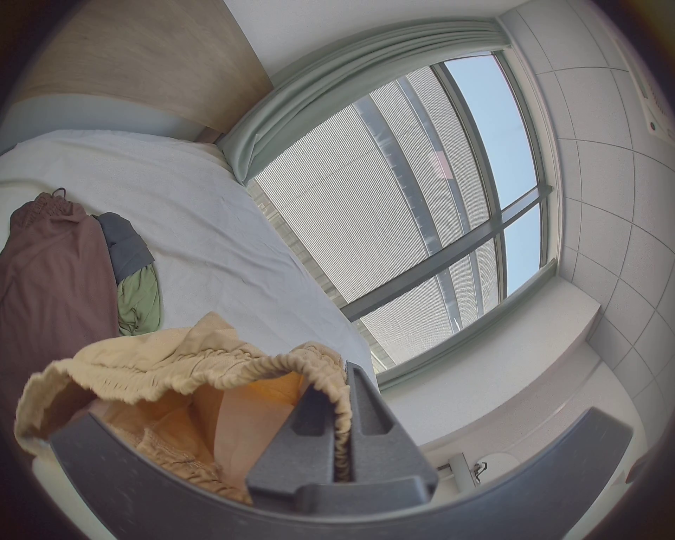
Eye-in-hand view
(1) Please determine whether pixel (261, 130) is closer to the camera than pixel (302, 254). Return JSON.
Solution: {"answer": true}
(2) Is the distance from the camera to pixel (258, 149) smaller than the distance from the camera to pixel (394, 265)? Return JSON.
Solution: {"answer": true}
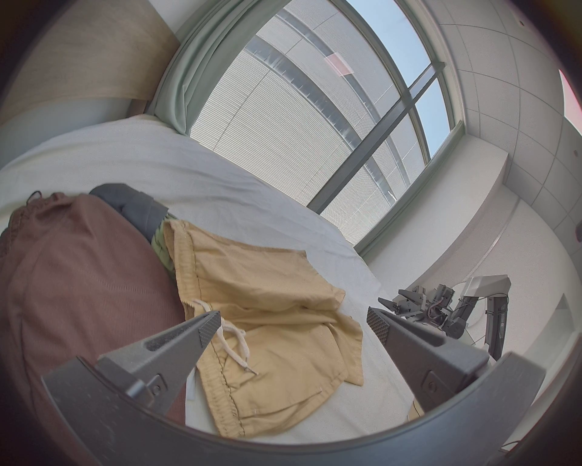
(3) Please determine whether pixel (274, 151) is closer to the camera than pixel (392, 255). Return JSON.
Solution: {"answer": true}
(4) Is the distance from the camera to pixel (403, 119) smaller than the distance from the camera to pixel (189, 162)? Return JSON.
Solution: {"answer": false}
